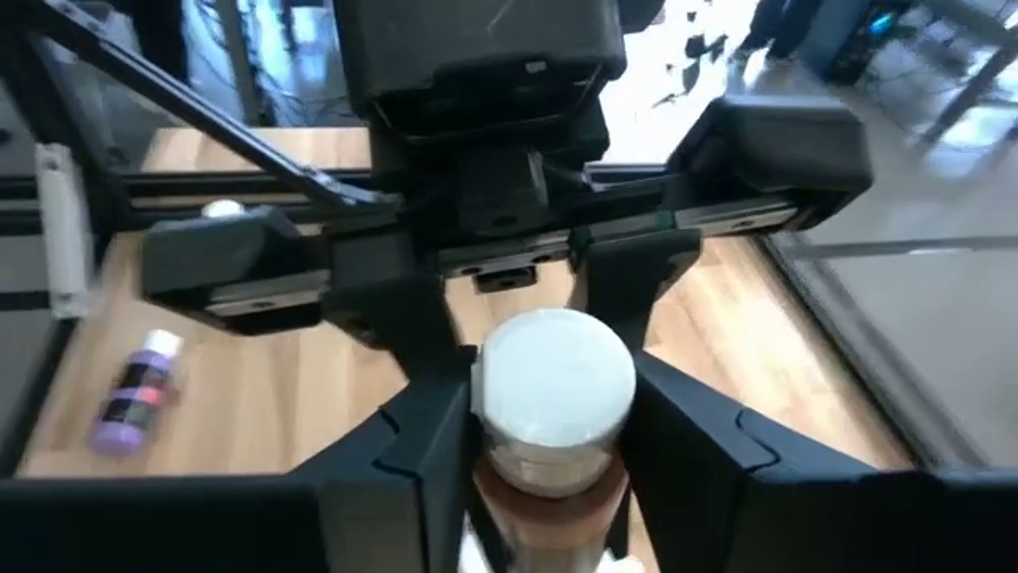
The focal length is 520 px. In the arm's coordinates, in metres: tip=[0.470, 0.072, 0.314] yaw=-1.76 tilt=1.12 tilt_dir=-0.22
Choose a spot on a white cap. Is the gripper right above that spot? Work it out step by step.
White cap: at (552, 368)
Where the gripper would land: (557, 370)
Gap right in the image: about -0.004 m
Gap up in the image: about -0.012 m
Image right, in the arm's axes = (cos(yaw), sin(yaw)) = (cos(-1.76), sin(-1.76)) = (-0.188, -0.982)
Image up, in the arm's axes = (-sin(yaw), cos(yaw)) = (0.982, -0.188)
Move = gap right * image right + gap up * image up = -0.004 * (-0.188, -0.982) + (-0.012) * (0.982, -0.188) = (-0.011, 0.006) m
Goal = tip + move = (0.470, 0.072) + (-0.011, 0.006) = (0.459, 0.078) m
Length of the move = sqrt((-0.011)^2 + 0.006^2) = 0.013 m
Lined up (within 0.02 m)? 0.013 < 0.02, so yes
